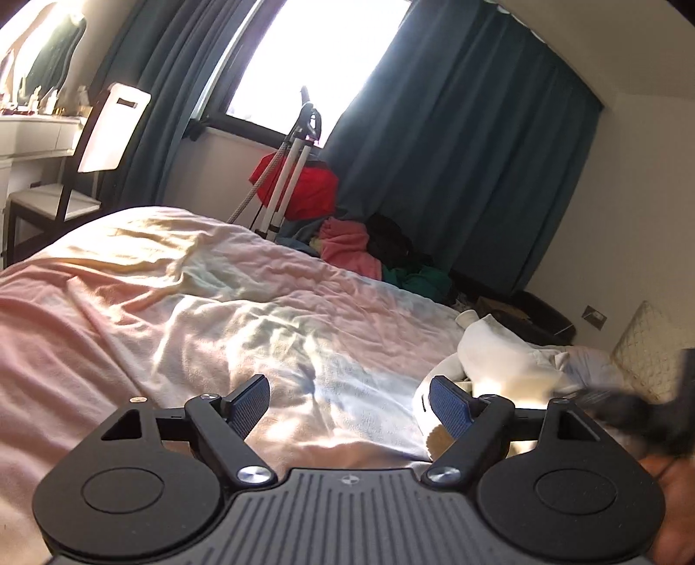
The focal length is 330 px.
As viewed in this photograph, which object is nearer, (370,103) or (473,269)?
(370,103)

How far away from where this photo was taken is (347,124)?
5.076 ft

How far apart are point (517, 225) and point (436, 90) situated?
3.420 ft

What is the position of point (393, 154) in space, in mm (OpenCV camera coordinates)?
(244, -839, 1666)

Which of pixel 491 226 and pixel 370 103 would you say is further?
pixel 491 226

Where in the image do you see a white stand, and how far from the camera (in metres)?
(287, 174), 1.176 metres

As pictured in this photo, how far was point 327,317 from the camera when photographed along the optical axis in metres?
0.588

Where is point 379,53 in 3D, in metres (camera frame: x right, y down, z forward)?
(0.175, -1.478, 1.484)

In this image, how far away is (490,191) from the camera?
181.7cm

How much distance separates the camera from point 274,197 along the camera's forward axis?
47.53 inches

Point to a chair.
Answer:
(73, 173)

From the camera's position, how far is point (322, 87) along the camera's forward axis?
61.19 inches

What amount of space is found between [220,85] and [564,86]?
231.0 cm

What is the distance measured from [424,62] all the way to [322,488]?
2.029 meters

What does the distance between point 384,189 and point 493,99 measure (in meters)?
0.951

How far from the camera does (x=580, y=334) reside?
1.603m

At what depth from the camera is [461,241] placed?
1905mm

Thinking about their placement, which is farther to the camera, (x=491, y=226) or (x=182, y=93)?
(x=491, y=226)

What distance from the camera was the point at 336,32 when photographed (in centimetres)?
141.1
